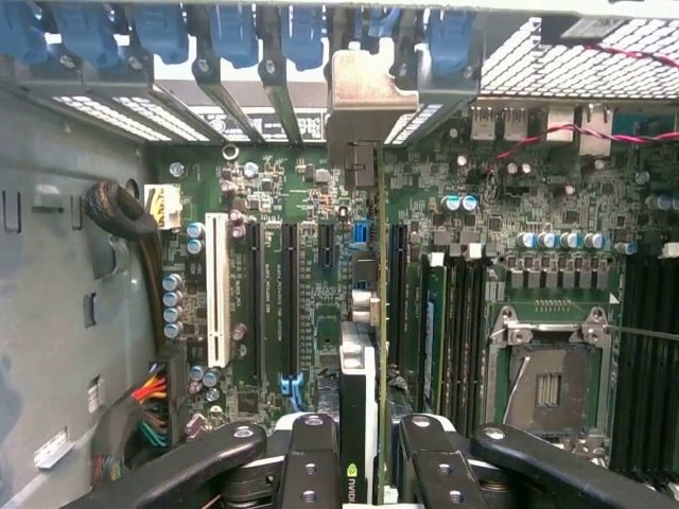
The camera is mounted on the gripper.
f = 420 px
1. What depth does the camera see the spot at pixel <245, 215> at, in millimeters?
Roughly 239 mm from the viewpoint.
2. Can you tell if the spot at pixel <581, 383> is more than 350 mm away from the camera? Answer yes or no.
no
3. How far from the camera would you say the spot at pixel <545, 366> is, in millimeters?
Estimated at 252 mm.
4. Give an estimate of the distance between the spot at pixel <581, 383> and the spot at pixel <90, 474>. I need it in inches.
Around 10.6 in, point to point.
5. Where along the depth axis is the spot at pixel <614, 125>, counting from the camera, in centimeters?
Roughly 23.3 cm.
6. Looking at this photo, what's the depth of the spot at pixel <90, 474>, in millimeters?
Close to 180 mm.
